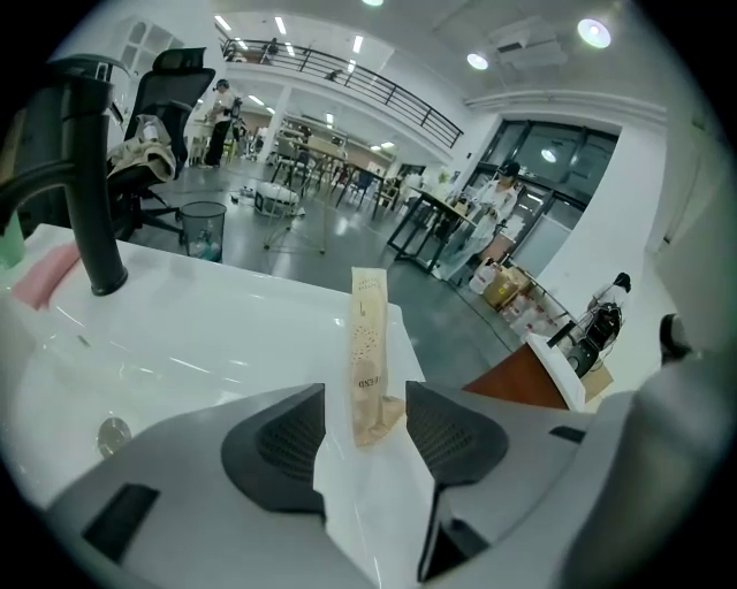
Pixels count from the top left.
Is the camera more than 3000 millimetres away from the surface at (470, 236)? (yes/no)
no
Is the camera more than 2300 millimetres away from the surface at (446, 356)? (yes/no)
no
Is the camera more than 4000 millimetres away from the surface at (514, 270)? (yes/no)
no
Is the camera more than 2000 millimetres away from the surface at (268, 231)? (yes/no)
no
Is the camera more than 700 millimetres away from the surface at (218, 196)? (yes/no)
yes
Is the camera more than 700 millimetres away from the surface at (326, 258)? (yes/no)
yes
